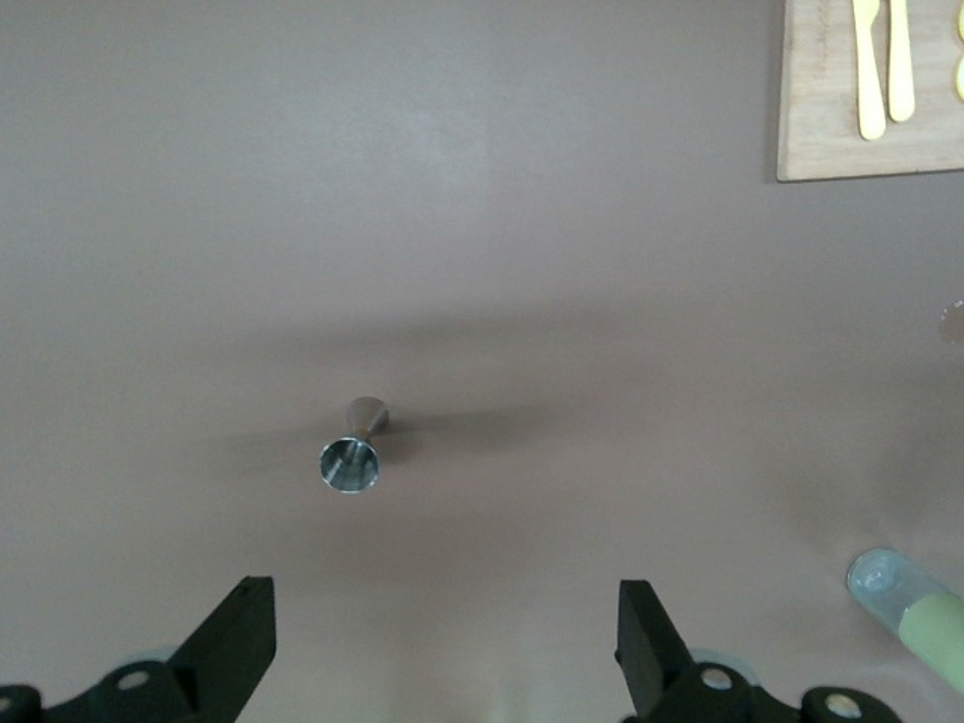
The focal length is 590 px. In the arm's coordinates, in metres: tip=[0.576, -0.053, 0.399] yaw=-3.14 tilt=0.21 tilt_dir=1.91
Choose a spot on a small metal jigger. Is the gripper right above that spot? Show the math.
Small metal jigger: at (350, 460)
Spot straight below the gripper: (445, 313)
Gap right in the image ≈ -0.079 m
Gap up in the image ≈ -0.092 m
Image right, in the arm's axes = (cos(yaw), sin(yaw)) = (cos(-3.14), sin(-3.14)) = (-1.000, -0.002)
Image up, in the arm's axes = (-sin(yaw), cos(yaw)) = (0.002, -1.000)
Move = gap right × image right + gap up × image up = -0.079 × (-1.000, -0.002) + (-0.092) × (0.002, -1.000) = (0.079, 0.092) m
Goal = tip + move = (0.576, -0.053) + (0.079, 0.092) = (0.655, 0.039) m
Length of the move = √(0.079² + 0.092²) = 0.121 m
Lined up (within 0.02 m)? 0.121 ≥ 0.02, so no
